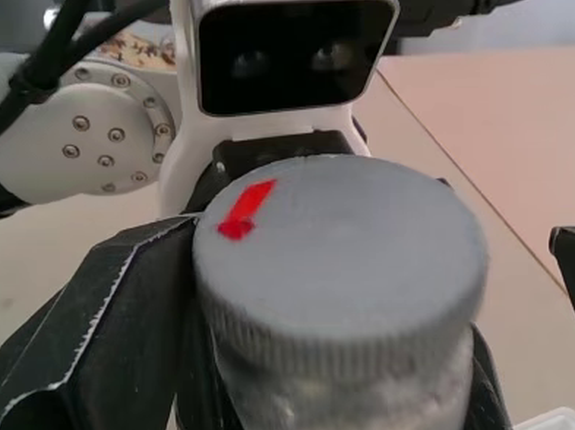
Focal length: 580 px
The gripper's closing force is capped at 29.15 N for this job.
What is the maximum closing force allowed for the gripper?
29.15 N

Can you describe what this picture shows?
A close-up of a capped container held near black gripper parts, with a camera-like device and a pale robot joint with screws behind it.

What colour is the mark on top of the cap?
Bright red.

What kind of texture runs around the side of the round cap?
The side of the cap has fine vertical ridges.

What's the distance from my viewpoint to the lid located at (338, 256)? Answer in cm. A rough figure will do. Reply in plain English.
Close to 8 cm.

